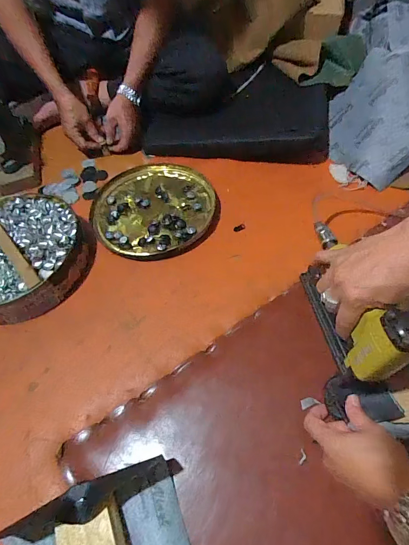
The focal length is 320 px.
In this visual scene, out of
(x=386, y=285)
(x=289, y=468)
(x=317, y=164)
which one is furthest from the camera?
(x=317, y=164)

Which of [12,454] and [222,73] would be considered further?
[222,73]

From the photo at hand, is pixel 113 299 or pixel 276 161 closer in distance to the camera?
pixel 113 299

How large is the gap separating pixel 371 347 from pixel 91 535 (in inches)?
14.50

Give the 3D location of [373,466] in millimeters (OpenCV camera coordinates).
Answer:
(176, 203, 334)

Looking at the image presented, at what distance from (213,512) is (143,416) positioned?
148 millimetres

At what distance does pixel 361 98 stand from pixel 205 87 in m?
0.352

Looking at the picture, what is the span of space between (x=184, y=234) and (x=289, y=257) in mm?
207

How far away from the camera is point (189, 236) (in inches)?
24.63

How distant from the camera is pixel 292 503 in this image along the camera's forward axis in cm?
39.7

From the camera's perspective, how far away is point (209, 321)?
0.539 metres

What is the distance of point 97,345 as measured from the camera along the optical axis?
52.3cm

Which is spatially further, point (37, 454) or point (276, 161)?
point (276, 161)

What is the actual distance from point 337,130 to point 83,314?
66.9 cm

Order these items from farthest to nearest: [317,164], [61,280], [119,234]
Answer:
[317,164]
[119,234]
[61,280]

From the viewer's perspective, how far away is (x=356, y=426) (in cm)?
40.0

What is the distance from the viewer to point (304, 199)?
68.4cm

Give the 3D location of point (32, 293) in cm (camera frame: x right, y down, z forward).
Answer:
(-28.4, 3.4, 52.8)

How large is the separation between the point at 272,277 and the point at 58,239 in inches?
15.93

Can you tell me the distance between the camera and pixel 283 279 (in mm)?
582

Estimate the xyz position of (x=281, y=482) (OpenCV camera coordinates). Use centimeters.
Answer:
(9.9, 26.9, 40.9)

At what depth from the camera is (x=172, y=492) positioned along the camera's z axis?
1.316 ft

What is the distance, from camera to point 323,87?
2.495 feet
